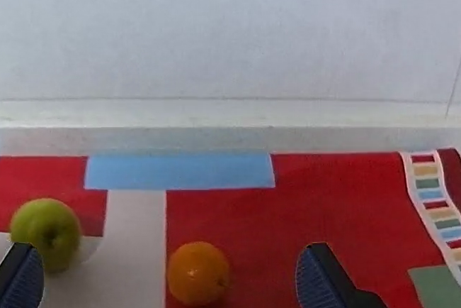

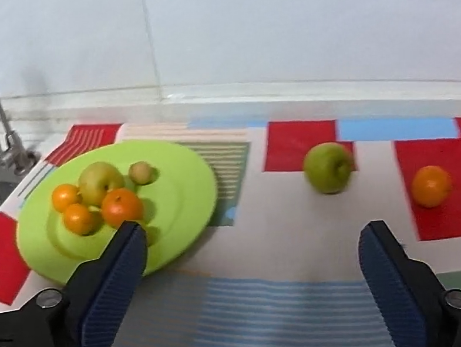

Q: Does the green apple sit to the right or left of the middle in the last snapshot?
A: Right.
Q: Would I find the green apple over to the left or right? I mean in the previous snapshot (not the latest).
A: Left.
